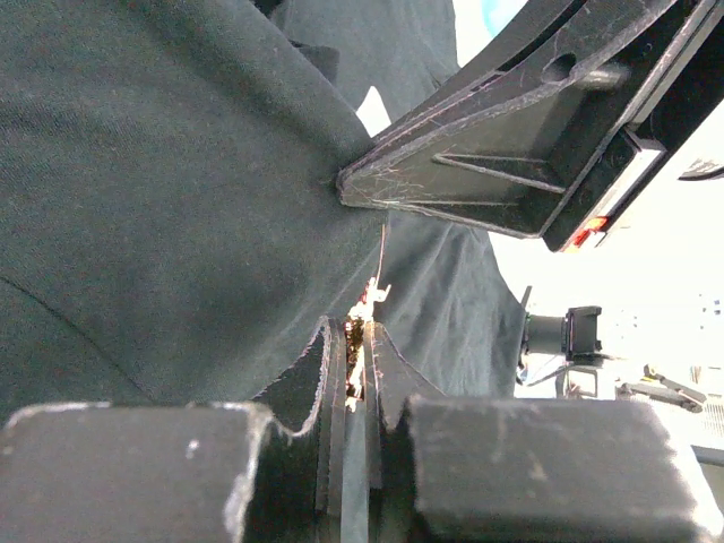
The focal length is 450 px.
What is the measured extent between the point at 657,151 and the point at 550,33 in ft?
0.160

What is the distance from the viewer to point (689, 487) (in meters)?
0.031

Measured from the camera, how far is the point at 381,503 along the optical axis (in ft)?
0.200

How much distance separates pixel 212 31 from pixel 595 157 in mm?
138

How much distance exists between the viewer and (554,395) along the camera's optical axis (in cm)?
100.3

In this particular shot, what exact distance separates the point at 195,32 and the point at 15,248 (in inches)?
3.68

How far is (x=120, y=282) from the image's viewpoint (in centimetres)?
15.9

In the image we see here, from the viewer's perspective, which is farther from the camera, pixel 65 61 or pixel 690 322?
pixel 690 322

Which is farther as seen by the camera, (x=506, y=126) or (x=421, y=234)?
(x=421, y=234)

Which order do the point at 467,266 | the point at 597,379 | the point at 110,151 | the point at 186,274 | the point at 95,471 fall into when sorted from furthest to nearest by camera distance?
the point at 597,379 → the point at 467,266 → the point at 186,274 → the point at 110,151 → the point at 95,471

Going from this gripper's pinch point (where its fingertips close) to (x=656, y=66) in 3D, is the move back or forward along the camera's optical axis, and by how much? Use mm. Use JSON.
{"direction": "back", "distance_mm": 31}

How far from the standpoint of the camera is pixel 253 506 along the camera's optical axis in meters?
0.036

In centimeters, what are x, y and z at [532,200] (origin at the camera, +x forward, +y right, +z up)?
(16.6, 6.3, 2.7)

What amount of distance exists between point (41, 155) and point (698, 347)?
608 millimetres

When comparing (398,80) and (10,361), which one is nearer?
(10,361)

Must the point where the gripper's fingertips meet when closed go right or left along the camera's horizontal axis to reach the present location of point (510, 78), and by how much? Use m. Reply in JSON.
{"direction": "right", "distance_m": 0.049}

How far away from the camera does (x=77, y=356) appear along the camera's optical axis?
0.148 metres

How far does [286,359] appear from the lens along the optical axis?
0.228 meters

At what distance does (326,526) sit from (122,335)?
0.397ft

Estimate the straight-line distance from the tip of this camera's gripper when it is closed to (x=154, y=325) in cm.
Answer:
8.0

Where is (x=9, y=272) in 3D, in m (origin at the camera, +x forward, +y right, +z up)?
(0.131, -0.106, 0.001)

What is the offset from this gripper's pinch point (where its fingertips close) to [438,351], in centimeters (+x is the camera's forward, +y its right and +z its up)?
(26.2, 7.3, -5.3)

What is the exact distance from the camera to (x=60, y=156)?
0.467 ft

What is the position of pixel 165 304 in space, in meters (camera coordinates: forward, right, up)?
(0.173, -0.077, -0.012)

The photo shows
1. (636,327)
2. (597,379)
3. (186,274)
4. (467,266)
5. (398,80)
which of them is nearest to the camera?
(186,274)

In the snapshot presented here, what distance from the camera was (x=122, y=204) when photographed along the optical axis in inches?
6.24
